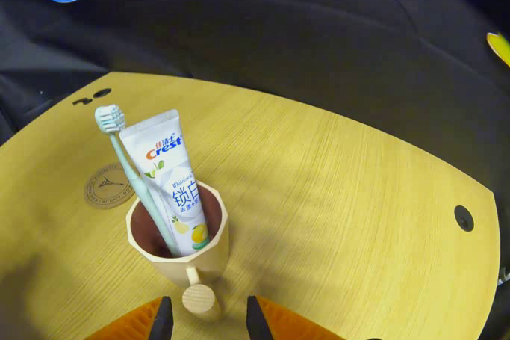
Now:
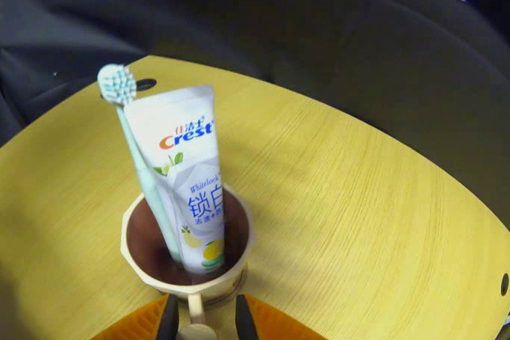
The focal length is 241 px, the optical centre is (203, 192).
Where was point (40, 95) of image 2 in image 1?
[30, 110]
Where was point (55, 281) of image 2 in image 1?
[27, 210]
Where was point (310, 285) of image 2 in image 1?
hidden
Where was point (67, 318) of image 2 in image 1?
[29, 230]
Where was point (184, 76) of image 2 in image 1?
[130, 84]
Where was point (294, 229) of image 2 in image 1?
hidden
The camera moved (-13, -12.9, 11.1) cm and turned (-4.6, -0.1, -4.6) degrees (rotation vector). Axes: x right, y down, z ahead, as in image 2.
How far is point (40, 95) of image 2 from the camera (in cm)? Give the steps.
Same point in image 1: (30, 110)
Lens distortion: too large to triangulate
Depth ≈ 60.4 cm
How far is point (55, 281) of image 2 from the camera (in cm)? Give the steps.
Same point in image 1: (27, 210)
Lens distortion: too large to triangulate
Depth ≈ 21.5 cm
